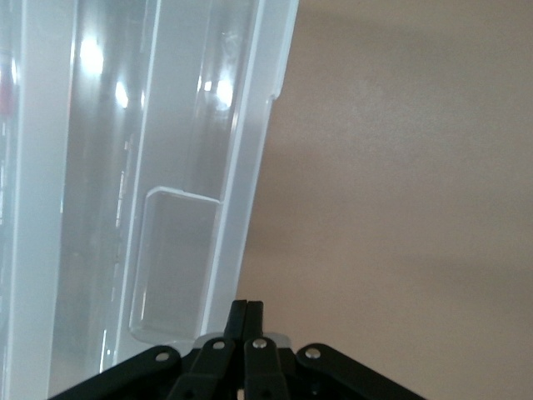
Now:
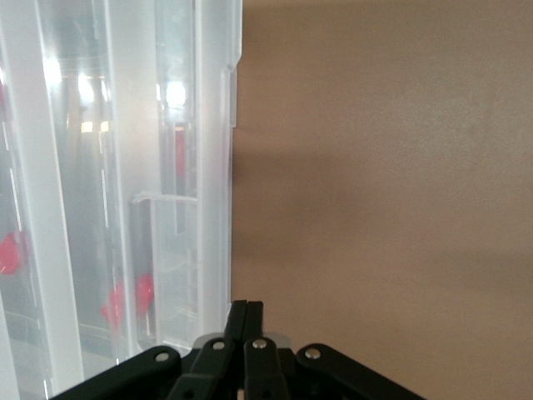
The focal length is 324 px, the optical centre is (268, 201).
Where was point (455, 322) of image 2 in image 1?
[253, 265]
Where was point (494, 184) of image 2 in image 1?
[283, 142]
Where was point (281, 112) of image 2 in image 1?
hidden
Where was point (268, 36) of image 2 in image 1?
out of view
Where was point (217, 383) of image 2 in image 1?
on the gripper
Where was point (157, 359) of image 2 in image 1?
on the gripper
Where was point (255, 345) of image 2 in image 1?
on the gripper
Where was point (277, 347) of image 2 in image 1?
on the gripper
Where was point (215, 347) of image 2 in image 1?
on the gripper
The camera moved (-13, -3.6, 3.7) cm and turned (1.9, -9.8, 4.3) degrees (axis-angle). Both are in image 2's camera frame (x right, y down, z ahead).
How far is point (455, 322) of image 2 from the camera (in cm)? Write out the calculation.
Same point in image 1: (253, 265)
Lens distortion: small
With the camera's turn undone = (253, 265) rotated by (-1.9, 9.8, -4.3) degrees = (314, 276)
Disparity in x = 314 - 455 = -141 px
Pixels from centre = 314 - 268 = 46 px
Depth = (focal length * move right - pixels from centre * move ahead) / disparity = (324 * (-13) - 46 * 3.7) / (-141) = (-4212 - 170.2) / (-141) = -4382.2 / (-141) = 31.1 cm
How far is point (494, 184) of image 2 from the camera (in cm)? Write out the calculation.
Same point in image 1: (283, 142)
Lens distortion: small
With the camera's turn undone = (283, 142) rotated by (-1.9, 9.8, -4.3) degrees = (335, 149)
Disparity in x = 335 - 494 = -159 px
Pixels from centre = 335 - 268 = 67 px
Depth = (focal length * move right - pixels from centre * move ahead) / disparity = (324 * (-13) - 67 * 3.7) / (-159) = (-4212 - 247.9) / (-159) = -4459.9 / (-159) = 28.0 cm
